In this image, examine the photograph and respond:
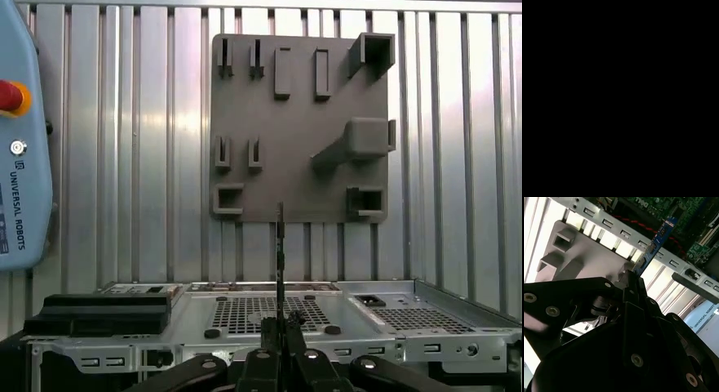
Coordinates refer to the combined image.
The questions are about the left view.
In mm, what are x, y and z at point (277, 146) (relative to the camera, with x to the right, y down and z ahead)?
(19, -62, 371)

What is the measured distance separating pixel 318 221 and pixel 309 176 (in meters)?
0.051

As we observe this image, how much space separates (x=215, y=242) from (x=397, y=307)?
8.02 inches

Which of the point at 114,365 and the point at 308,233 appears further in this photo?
the point at 308,233

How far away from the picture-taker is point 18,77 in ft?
1.076

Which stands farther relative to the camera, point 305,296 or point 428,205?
point 428,205

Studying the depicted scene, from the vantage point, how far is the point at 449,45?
15.38 inches

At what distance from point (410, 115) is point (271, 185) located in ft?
0.616

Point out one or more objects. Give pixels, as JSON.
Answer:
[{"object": "thin near-black memory stick", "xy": [279, 246]}]

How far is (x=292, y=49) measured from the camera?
374 mm

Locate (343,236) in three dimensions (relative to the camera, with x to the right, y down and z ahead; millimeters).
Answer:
(98, 42, 380)

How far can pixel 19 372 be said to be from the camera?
0.642 feet

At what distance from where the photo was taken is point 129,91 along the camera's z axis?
1.222ft

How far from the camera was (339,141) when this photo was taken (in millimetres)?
260

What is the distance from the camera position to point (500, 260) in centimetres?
38.5

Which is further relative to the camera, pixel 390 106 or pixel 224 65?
pixel 390 106

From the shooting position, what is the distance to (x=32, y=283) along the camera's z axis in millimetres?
360

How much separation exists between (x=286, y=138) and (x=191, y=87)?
0.413 ft
